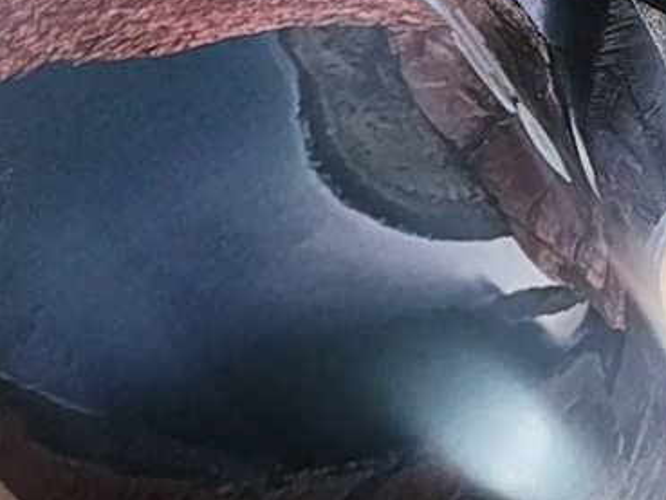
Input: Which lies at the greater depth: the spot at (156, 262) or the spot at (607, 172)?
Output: the spot at (607, 172)
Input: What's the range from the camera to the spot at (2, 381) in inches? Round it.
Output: ~4 inches
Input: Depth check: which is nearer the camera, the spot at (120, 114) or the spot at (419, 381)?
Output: the spot at (120, 114)
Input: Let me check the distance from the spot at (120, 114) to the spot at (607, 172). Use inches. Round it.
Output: ~7 inches
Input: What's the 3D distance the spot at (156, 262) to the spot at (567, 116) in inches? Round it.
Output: ~6 inches
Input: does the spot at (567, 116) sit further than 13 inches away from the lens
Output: no
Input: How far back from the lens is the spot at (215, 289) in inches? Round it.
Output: ~5 inches
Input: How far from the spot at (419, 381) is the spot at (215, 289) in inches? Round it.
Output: ~2 inches
